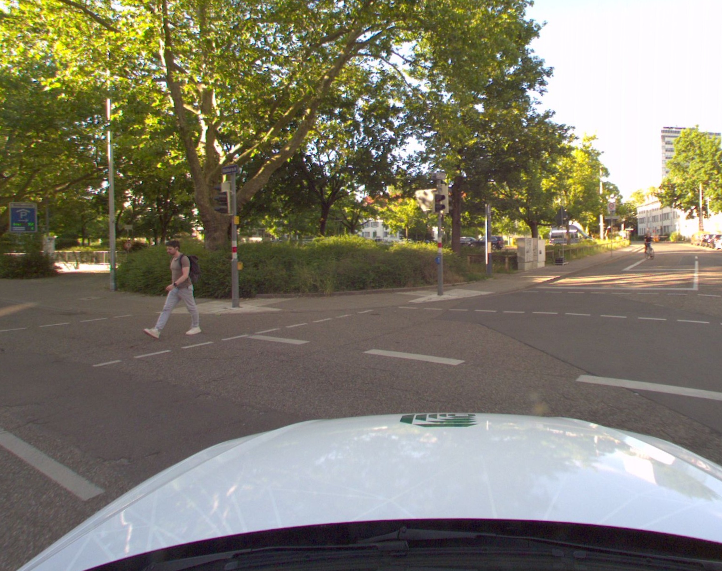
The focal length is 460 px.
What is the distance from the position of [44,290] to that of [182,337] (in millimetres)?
12785

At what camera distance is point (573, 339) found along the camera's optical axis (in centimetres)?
666

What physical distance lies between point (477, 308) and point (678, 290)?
620 cm

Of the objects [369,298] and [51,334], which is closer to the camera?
[51,334]

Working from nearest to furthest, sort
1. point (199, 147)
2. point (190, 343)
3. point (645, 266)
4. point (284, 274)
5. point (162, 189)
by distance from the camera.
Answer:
point (190, 343) → point (284, 274) → point (199, 147) → point (645, 266) → point (162, 189)

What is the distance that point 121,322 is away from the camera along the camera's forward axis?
429 inches

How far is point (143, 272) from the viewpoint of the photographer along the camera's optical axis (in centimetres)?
1549

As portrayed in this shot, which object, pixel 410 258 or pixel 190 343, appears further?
pixel 410 258

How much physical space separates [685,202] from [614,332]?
77.2 m

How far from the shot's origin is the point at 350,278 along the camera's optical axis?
45.4 ft

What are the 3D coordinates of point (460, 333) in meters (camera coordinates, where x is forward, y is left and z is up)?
(7.68, -1.72, -0.79)

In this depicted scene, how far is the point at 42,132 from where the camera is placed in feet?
74.5

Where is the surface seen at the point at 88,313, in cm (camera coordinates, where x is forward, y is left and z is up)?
(1266, 652, -61)

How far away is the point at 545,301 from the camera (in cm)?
1094

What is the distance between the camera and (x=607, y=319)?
7.95 m

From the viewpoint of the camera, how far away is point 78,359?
7.34 m

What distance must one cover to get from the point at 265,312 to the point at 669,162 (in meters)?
83.8

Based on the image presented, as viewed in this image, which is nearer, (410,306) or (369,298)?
(410,306)

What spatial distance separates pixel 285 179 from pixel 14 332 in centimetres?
1651

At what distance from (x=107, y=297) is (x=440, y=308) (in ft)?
35.1

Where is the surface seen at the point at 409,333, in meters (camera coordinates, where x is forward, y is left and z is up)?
(7.91, -0.88, -0.79)

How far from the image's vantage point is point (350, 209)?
41896mm

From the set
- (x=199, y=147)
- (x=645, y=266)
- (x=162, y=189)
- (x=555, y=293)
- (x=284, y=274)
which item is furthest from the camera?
(x=162, y=189)
